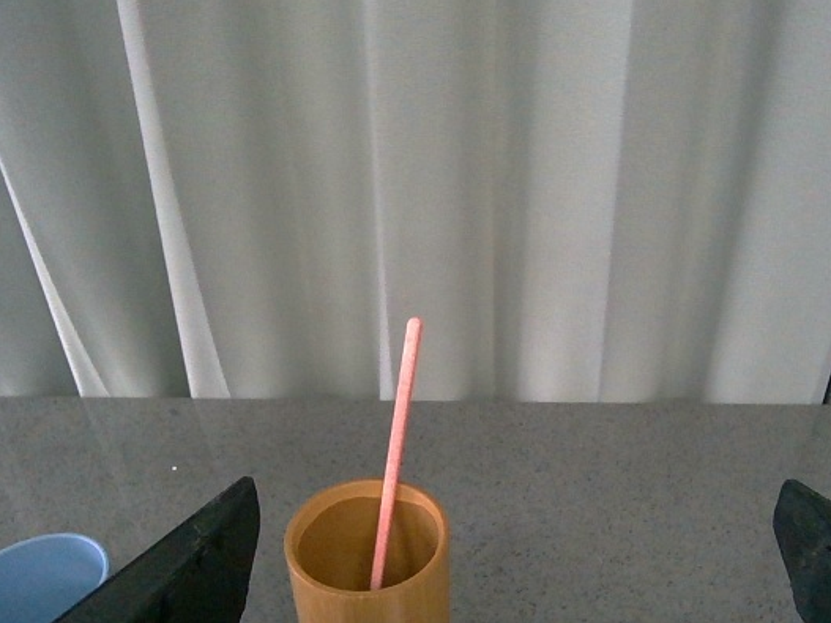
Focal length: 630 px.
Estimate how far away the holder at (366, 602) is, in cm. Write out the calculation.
Actual size ≈ 7.6 cm
Edges: (296, 603), (449, 601)
Size in the image = √((449 - 296)² + (603 - 601)²) = 153 px
Depth = focal length · actual size / size in the image = 630 · 7.6 / 153 = 31.3 cm
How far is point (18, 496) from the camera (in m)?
0.53
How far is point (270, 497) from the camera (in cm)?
52.7
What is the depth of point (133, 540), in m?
0.49
